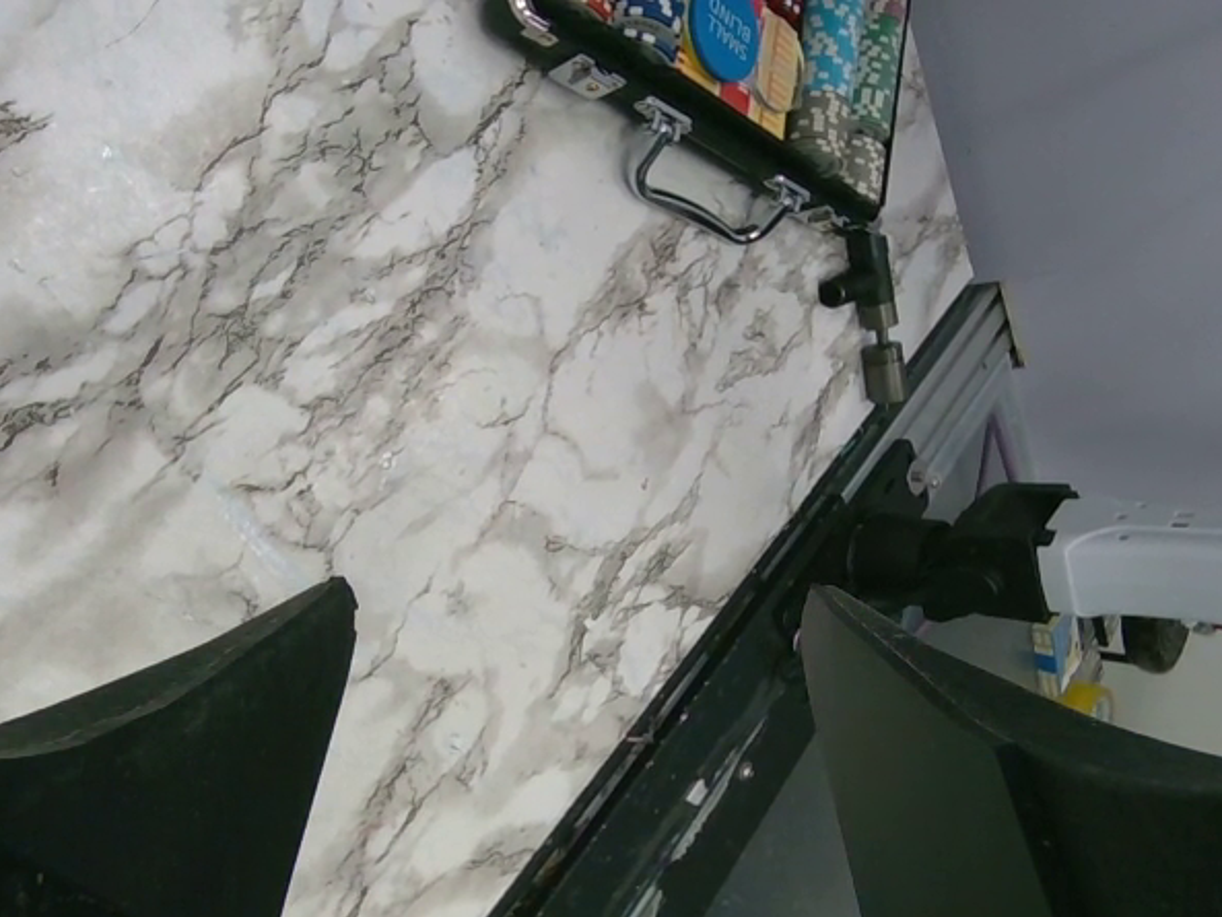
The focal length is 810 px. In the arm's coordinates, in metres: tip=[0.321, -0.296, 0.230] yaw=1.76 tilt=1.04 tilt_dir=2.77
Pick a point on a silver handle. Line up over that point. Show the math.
Silver handle: pixel (668, 122)
Where the gripper would land: (221, 532)
Error right in the image ~ 0.200 m
Error up in the image ~ 0.194 m
Image right, in the arm's axes = (cos(yaw), sin(yaw)) = (cos(1.76), sin(1.76)) = (-0.188, 0.982)
Image up, in the arm's axes = (-sin(yaw), cos(yaw)) = (-0.982, -0.188)
Move = error right * image right + error up * image up = 0.200 * (-0.188, 0.982) + 0.194 * (-0.982, -0.188) = (-0.228, 0.160) m
Target = tip + move = (0.321, -0.296) + (-0.228, 0.160) = (0.093, -0.136) m
Length of the move = sqrt((-0.228)**2 + 0.160**2) = 0.279 m
Lined up already (within 0.02 m)? 0.279 >= 0.02, so no
